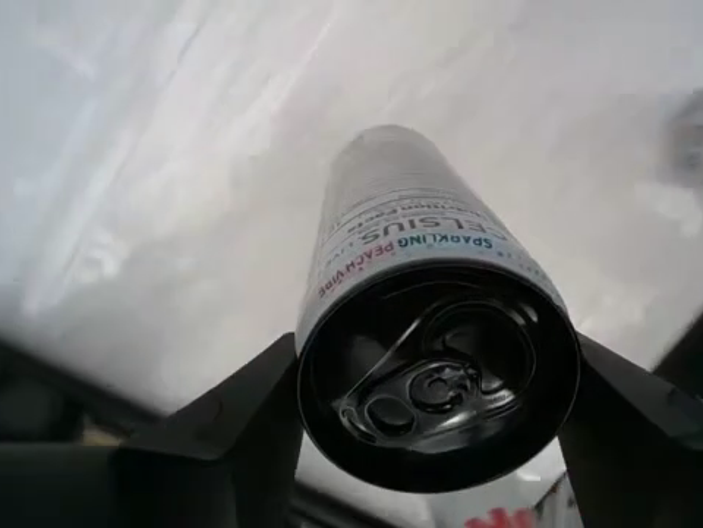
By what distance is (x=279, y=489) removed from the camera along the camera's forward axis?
8.1 cm

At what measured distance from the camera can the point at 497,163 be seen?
0.303 metres

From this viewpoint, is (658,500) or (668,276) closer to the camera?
(658,500)

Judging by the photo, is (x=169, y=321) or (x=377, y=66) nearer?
(x=377, y=66)

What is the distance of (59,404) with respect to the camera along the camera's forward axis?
0.284m

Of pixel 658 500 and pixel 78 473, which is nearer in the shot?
pixel 78 473

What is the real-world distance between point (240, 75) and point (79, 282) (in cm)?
15.8

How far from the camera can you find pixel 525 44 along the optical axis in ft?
0.932

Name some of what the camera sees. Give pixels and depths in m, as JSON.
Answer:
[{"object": "slim silver can", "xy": [423, 279], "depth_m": 0.081}]

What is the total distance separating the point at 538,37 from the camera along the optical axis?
0.931 feet

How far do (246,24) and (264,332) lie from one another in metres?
0.185

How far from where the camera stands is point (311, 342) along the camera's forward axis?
8.4cm

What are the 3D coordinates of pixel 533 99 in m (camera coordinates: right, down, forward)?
(0.115, -0.103, 0.294)

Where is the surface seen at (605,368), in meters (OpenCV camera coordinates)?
(0.045, 0.018, 0.081)

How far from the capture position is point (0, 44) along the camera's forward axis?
254mm

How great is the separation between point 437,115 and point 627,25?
132 mm

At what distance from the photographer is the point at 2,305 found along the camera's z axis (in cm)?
29.1
